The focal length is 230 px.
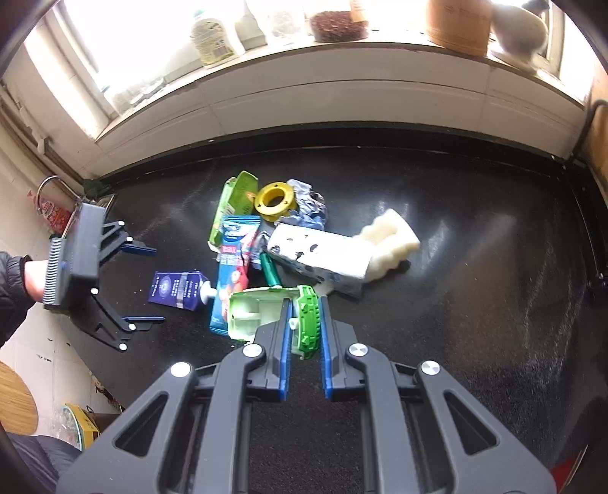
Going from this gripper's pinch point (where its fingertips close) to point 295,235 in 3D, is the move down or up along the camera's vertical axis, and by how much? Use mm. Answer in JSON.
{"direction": "up", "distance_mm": 52}

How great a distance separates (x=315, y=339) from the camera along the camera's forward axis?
99 mm

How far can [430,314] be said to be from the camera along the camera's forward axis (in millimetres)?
214

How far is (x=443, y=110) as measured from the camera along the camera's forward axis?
250mm

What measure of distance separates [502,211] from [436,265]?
5.71 inches

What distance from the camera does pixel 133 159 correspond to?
0.47m

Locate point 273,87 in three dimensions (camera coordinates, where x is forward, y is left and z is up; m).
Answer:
(0.284, 0.048, 0.240)

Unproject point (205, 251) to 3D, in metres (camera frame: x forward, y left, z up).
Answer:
(0.321, 0.146, -0.003)

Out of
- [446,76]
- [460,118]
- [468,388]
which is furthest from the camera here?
[460,118]

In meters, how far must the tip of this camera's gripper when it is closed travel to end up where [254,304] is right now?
0.04

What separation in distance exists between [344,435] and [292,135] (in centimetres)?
41.6

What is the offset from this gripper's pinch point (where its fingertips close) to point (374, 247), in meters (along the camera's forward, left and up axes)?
(0.101, -0.069, 0.038)

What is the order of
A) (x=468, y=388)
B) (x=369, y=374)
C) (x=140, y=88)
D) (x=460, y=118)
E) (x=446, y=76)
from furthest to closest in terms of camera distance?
(x=140, y=88) > (x=460, y=118) > (x=446, y=76) > (x=468, y=388) > (x=369, y=374)

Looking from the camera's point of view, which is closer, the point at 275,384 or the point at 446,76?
the point at 275,384

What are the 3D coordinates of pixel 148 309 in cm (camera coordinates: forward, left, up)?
(30.1, 24.9, -9.4)

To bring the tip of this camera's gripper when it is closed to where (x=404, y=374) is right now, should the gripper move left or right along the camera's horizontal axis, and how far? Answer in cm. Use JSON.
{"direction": "right", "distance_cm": 3.4}

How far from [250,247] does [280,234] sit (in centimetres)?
3.7

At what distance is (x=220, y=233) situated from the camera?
10.39 inches

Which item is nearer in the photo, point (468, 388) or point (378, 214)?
point (468, 388)

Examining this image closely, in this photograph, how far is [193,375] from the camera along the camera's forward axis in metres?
0.06

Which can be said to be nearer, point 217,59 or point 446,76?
point 446,76

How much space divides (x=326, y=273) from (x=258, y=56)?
0.30m

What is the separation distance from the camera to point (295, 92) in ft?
0.94

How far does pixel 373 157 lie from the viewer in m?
0.33

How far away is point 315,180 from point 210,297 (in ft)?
0.71

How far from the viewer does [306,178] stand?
33.6 cm
